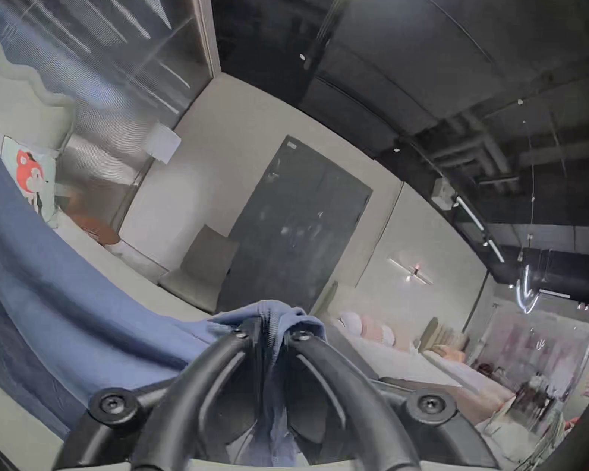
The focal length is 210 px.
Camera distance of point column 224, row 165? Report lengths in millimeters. 2444
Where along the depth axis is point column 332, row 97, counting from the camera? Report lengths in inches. 85.2
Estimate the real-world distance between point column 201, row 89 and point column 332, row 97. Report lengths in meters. 1.794
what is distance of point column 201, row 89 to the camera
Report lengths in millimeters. 2290
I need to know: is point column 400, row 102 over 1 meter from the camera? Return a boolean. true
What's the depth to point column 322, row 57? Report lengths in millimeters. 1607
